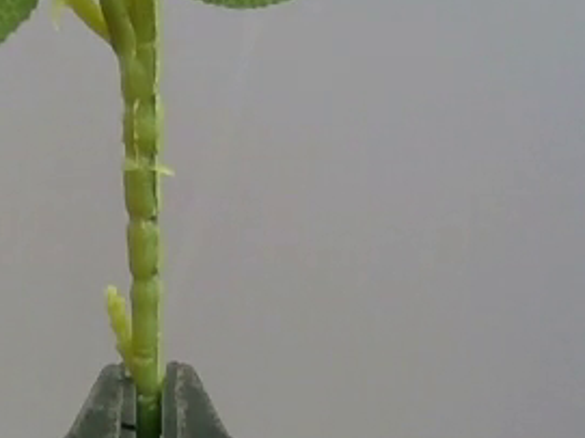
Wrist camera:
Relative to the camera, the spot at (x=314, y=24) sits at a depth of 0.70 m.
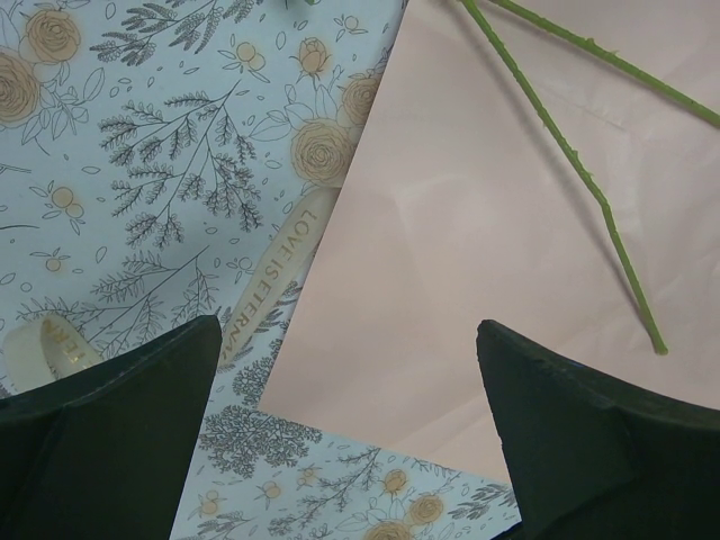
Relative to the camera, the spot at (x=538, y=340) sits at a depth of 0.32 m.
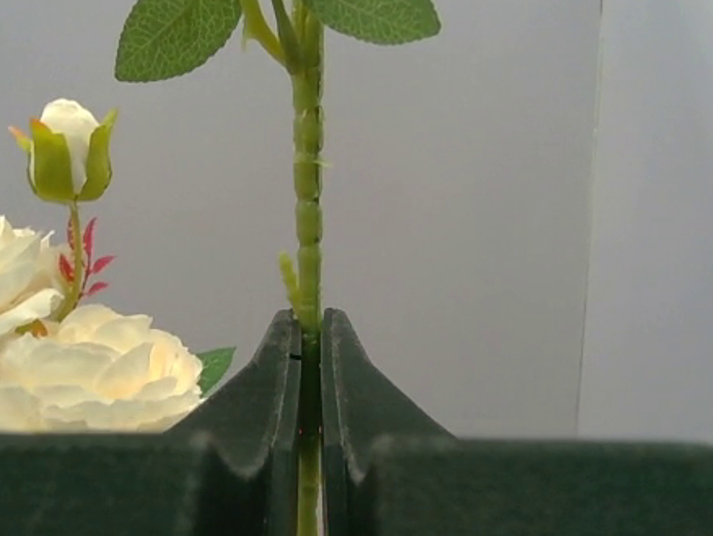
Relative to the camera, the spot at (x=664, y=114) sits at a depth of 0.48 m.
